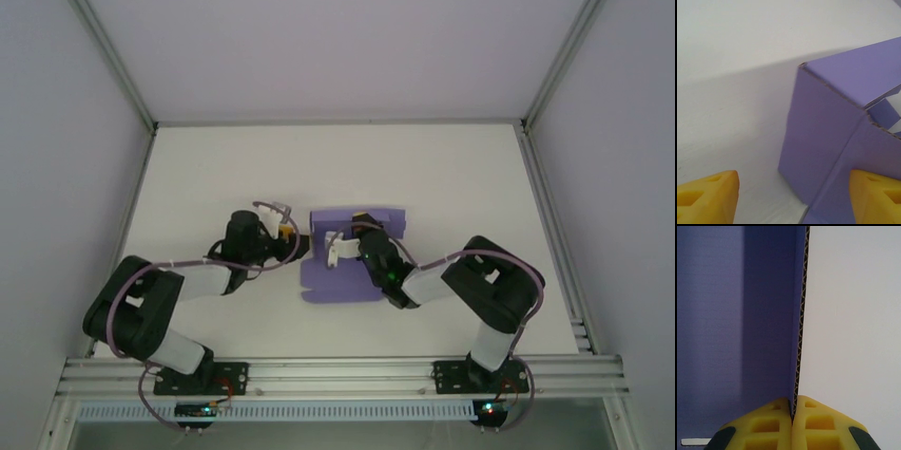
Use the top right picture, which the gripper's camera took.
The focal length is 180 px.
The photo places the paper box located at (826, 135) at a depth of 9.5 cm.
The lateral correction needed for the paper box located at (826, 135) is to the right.
From the hand camera's perspective, the paper box located at (826, 135) is offset from the gripper centerline by 1.9 cm up.
